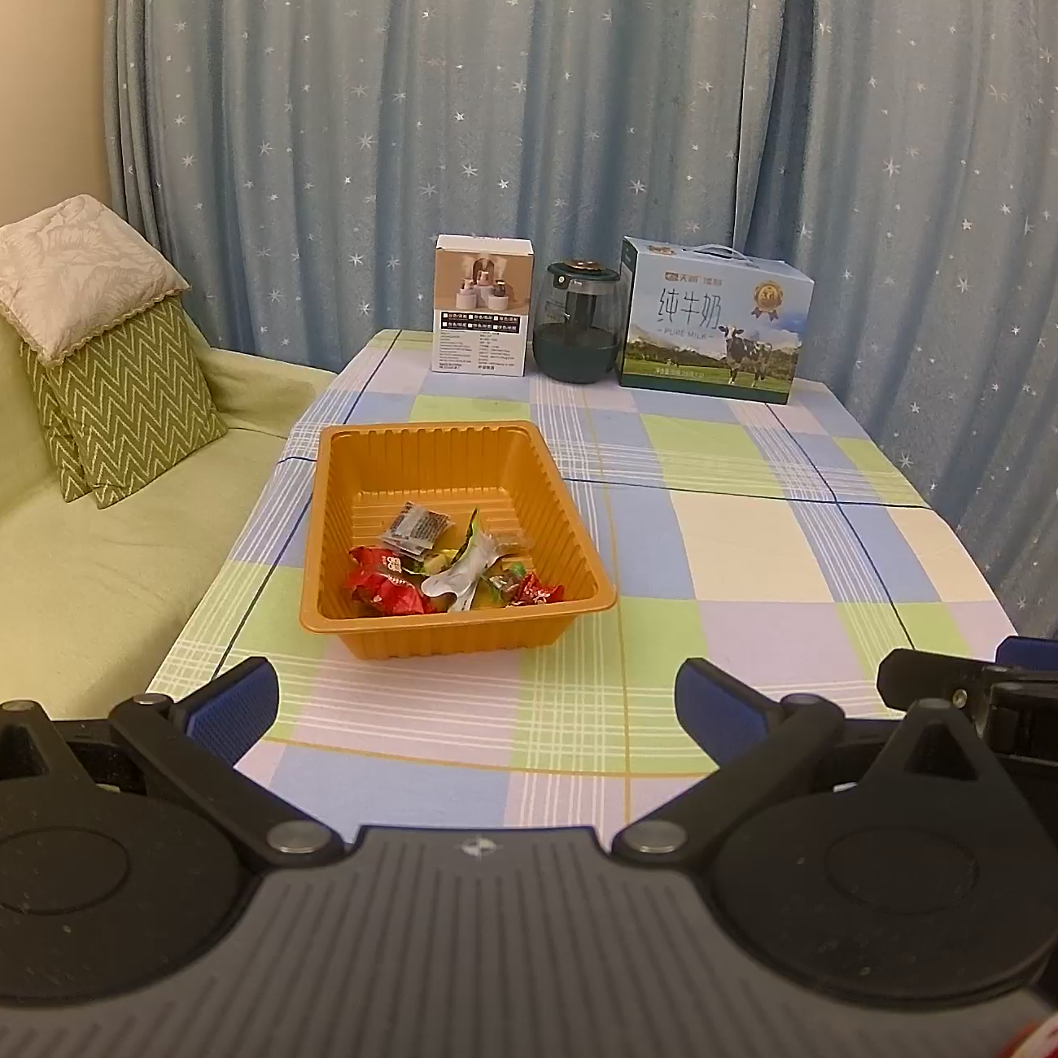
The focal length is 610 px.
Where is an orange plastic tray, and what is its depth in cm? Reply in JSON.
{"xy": [442, 454], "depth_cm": 60.3}
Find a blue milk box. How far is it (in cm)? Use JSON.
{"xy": [719, 322], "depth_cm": 79.2}
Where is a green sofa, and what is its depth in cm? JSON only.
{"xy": [45, 570], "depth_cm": 93.4}
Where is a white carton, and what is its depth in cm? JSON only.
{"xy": [484, 305], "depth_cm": 80.6}
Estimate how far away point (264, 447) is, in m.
1.30
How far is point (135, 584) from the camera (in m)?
0.94
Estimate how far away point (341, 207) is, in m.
1.15
